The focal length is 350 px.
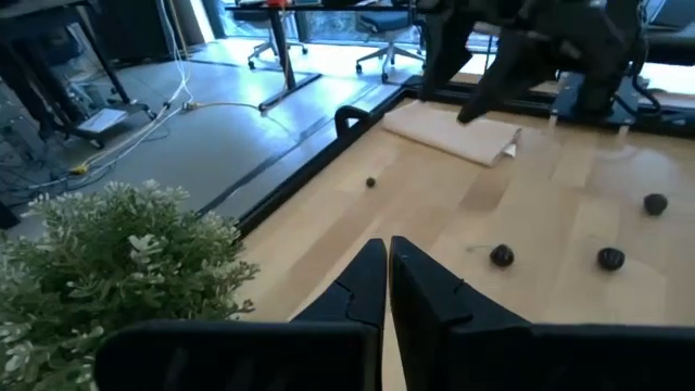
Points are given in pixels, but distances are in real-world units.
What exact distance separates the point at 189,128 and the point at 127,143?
54.1 centimetres

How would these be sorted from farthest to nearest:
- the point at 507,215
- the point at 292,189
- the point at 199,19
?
the point at 199,19
the point at 292,189
the point at 507,215

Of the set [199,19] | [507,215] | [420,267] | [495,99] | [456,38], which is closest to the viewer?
[420,267]

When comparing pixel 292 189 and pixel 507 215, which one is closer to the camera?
pixel 507 215

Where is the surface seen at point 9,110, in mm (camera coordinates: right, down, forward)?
(-2668, -692, 2722)

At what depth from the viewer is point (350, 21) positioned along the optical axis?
384.6 cm

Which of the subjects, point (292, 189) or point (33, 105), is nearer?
point (292, 189)

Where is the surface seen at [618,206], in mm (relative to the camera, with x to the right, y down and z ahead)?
(363, 11, 472)

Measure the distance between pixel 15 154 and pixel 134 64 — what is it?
256.9 centimetres

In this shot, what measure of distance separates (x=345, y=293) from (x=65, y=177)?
137.26 inches

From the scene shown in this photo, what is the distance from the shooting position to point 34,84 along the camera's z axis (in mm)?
3074

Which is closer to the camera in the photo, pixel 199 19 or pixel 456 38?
pixel 456 38

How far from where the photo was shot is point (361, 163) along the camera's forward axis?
633 mm

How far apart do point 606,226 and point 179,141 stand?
3172mm

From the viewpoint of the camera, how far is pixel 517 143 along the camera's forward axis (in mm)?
621

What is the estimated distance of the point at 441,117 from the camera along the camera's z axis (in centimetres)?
70.5

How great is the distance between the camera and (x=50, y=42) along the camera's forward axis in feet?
10.848

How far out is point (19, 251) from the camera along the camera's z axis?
0.211 metres

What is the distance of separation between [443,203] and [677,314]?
278 mm

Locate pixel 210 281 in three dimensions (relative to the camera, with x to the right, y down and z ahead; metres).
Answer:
(-0.105, 0.062, 0.262)

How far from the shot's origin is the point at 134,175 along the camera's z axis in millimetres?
2642

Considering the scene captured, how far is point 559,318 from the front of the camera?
0.358 m

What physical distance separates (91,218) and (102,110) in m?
3.927
